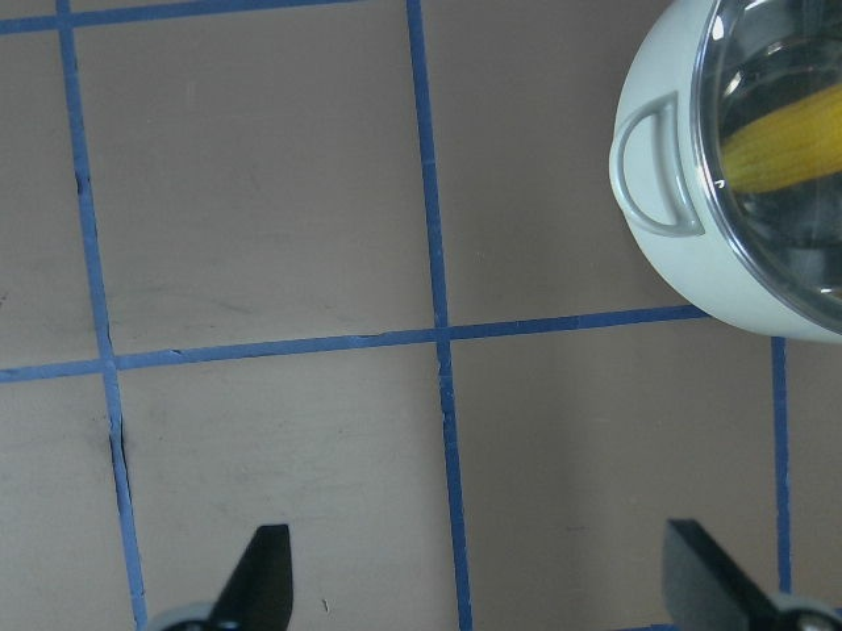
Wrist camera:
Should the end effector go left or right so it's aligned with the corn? right
